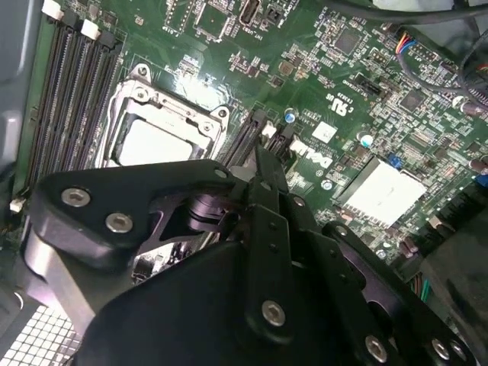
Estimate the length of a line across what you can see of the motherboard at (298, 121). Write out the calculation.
True span ≈ 30.6 cm
Endpoints: (33, 72), (482, 156)
Apparent span = √((482 − 33)² + (156 − 72)²) = 457 px
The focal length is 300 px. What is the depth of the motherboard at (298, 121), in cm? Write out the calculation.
Depth = focal length × true span / apparent span = 300 × 30.6 / 457 = 20.1 cm
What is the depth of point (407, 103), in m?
0.193
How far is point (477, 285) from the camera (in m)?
0.187
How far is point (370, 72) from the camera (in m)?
0.185
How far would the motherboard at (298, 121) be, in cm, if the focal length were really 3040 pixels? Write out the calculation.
Depth = focal length × true span / apparent span = 3040 × 30.6 / 457 = 203.6 cm
